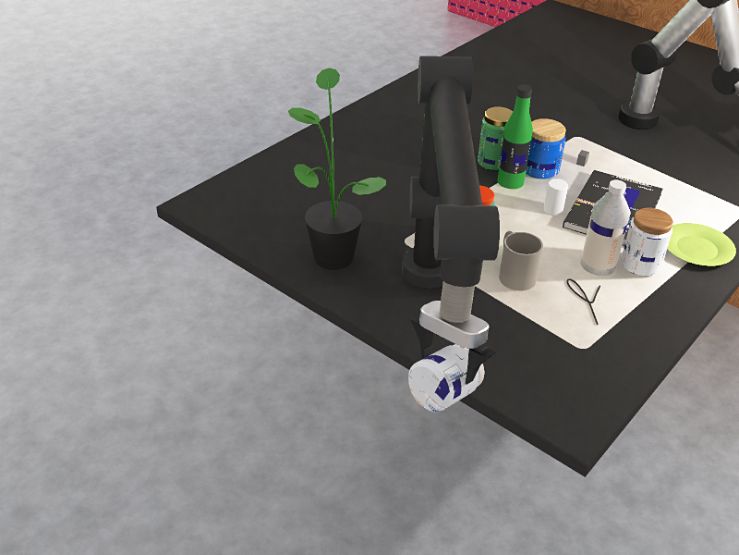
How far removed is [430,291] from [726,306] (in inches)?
65.34

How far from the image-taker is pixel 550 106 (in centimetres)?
219.1

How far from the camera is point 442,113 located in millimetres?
1288

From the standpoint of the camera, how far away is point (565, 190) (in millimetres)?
1776

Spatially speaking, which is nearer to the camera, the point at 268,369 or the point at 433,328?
the point at 433,328

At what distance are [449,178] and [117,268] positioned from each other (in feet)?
6.55

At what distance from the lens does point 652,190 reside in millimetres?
1868

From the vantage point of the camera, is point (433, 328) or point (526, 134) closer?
point (433, 328)

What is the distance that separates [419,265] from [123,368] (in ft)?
4.31

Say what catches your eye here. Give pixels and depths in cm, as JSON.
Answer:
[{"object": "plate", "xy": [700, 244], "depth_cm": 173.6}, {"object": "cylinder", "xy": [555, 196], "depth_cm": 178.0}]

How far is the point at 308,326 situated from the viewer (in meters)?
2.73

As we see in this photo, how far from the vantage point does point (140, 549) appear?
2.09 metres

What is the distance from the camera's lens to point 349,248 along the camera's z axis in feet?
5.32

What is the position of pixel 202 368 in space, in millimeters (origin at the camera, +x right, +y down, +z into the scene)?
(-507, 277, 2576)

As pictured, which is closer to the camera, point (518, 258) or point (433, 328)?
point (433, 328)

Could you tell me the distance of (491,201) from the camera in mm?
1651

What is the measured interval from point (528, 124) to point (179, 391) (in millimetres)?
1319

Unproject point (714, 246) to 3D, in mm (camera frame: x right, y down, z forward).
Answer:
(706, -63, 1732)
